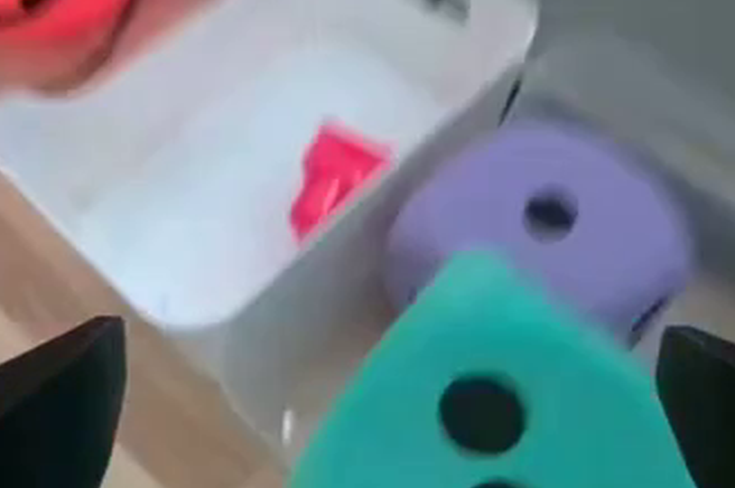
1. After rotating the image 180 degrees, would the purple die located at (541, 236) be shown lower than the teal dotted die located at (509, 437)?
yes
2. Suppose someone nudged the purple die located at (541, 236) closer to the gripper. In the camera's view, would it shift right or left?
left
